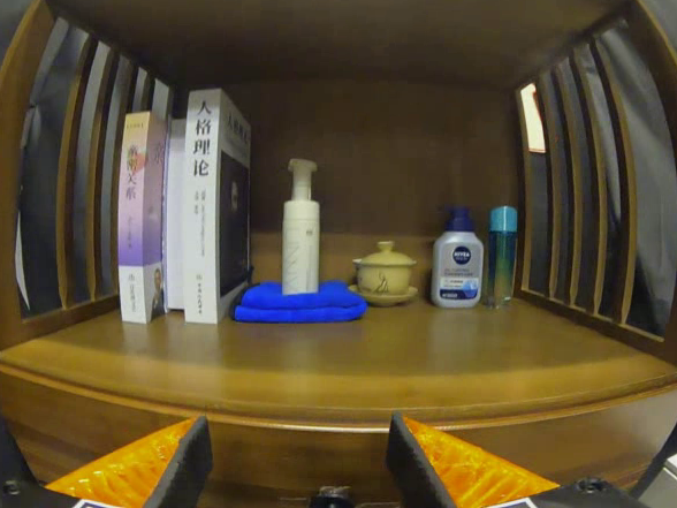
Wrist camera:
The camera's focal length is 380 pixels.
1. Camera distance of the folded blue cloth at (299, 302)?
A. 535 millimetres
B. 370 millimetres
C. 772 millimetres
B. 370 millimetres
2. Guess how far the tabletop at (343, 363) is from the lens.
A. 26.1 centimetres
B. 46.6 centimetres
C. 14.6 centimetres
A. 26.1 centimetres
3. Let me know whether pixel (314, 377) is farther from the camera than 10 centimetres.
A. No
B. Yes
B. Yes
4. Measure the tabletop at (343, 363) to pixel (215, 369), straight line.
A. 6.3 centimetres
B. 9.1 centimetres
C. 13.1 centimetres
B. 9.1 centimetres
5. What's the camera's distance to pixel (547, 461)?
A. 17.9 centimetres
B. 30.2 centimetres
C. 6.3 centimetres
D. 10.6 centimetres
A. 17.9 centimetres
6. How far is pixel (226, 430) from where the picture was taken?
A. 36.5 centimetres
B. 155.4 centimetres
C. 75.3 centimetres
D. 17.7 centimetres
D. 17.7 centimetres
